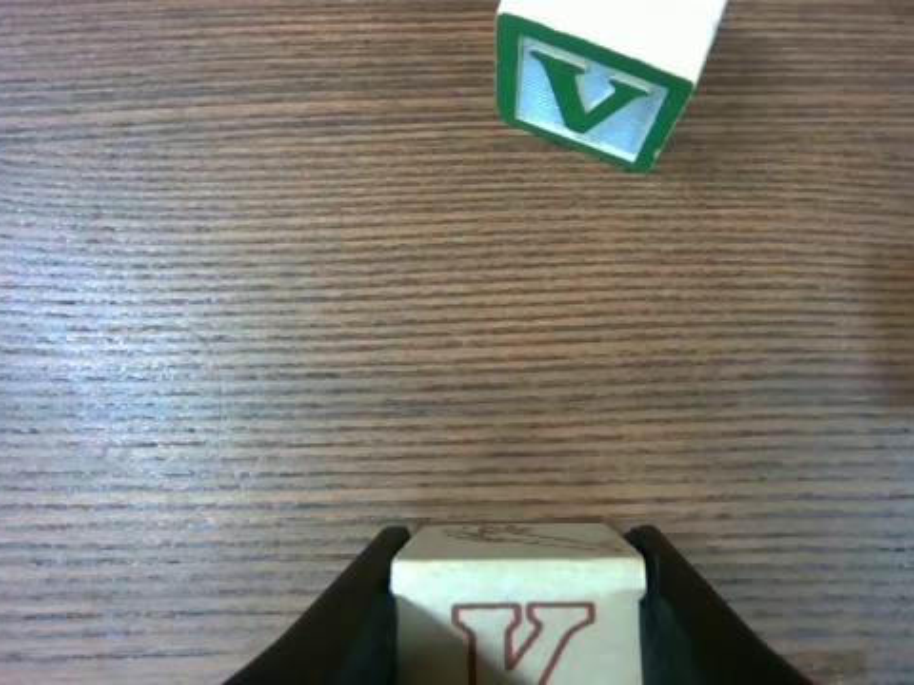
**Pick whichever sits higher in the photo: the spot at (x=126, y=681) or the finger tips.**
the finger tips

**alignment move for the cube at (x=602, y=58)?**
0.012 meters to the right; 0.070 meters up

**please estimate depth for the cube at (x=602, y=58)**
around 0.086 meters

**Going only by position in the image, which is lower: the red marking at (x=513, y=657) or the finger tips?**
the red marking at (x=513, y=657)

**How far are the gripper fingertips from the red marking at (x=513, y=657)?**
around 0.025 meters

